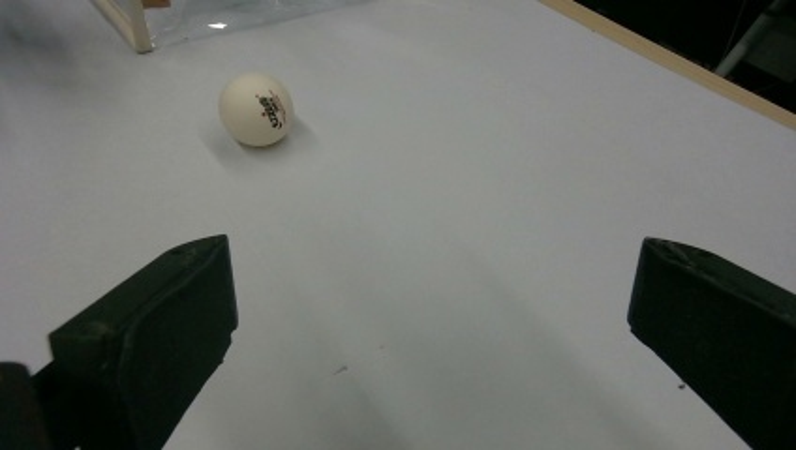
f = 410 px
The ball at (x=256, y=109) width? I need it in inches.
1.5 in
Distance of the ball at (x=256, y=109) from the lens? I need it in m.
0.210 m
